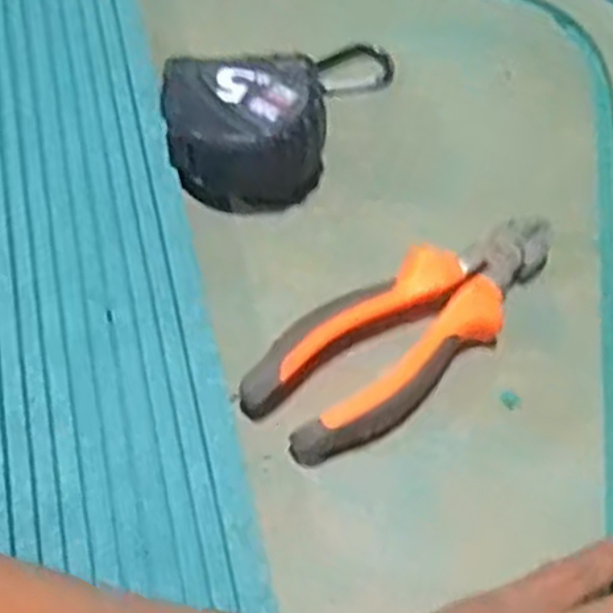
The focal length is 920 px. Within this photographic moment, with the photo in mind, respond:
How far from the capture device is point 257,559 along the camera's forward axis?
322 millimetres

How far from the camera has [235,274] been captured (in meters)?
0.397

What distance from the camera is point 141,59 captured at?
0.448 meters

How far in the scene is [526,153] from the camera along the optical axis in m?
0.464

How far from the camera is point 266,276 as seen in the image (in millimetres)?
399

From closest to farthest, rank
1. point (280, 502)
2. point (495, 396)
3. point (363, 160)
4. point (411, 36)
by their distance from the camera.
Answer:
1. point (280, 502)
2. point (495, 396)
3. point (363, 160)
4. point (411, 36)

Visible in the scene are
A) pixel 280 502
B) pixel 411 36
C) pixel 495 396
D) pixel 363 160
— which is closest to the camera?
pixel 280 502

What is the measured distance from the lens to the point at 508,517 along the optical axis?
35.4 cm

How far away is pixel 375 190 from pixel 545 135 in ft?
0.333

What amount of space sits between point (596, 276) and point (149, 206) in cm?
20.3

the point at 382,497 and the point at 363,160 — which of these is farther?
the point at 363,160

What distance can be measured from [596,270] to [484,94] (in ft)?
0.389

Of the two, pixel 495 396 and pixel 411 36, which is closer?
pixel 495 396

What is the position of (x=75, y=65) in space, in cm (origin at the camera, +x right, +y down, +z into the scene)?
(-11.2, -11.7, 44.3)

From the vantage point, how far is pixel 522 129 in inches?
18.60

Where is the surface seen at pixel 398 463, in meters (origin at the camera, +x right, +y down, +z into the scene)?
(0.036, 0.061, 0.362)

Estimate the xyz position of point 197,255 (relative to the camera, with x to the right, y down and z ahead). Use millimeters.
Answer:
(-47, -22, 397)

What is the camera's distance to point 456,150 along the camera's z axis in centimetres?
46.0

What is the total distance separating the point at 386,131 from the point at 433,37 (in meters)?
0.078

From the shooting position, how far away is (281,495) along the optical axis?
1.133ft

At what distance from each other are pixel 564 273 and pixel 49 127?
244mm

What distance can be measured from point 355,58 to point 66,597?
12.82 inches

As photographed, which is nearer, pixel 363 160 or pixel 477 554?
pixel 477 554
